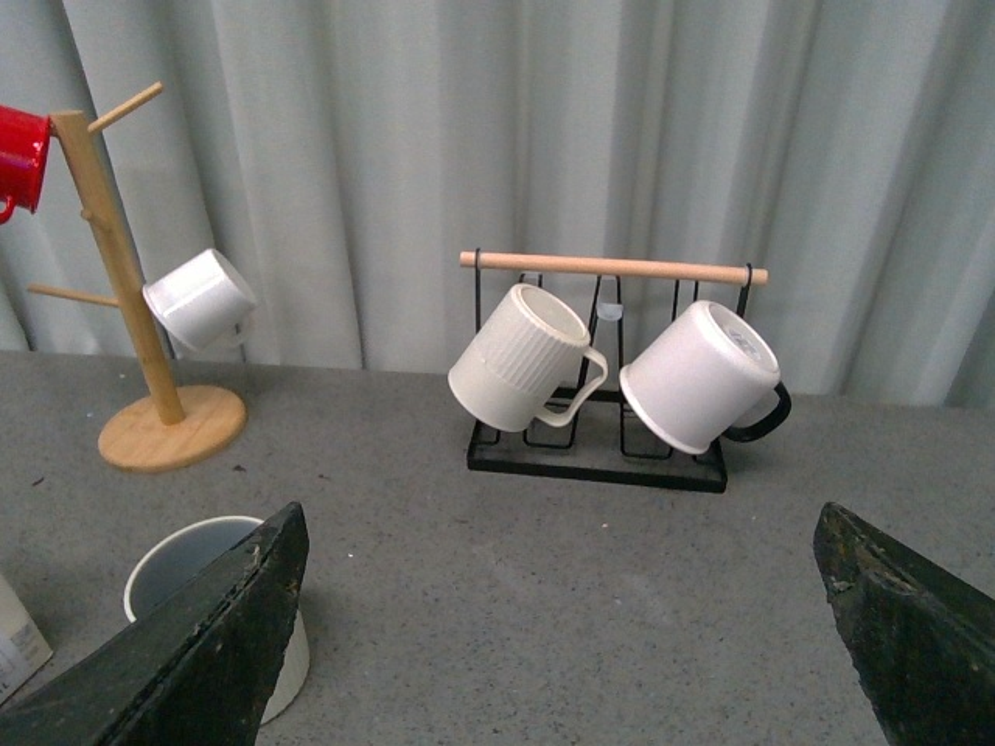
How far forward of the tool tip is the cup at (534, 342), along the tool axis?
around 13.3 inches
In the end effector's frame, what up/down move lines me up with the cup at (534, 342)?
down: 5.4 inches
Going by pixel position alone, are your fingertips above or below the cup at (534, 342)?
below
